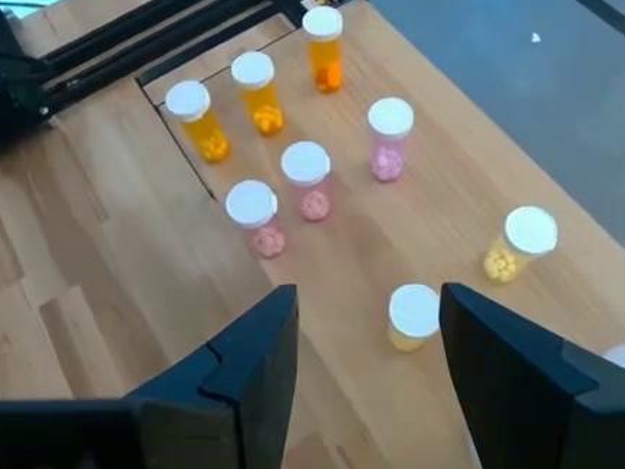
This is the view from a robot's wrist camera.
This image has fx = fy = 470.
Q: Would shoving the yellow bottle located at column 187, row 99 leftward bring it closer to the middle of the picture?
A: No
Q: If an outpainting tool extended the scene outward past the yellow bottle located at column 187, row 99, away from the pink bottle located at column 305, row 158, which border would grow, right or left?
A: Left
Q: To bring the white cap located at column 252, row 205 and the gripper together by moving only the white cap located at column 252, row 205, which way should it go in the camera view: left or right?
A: Right
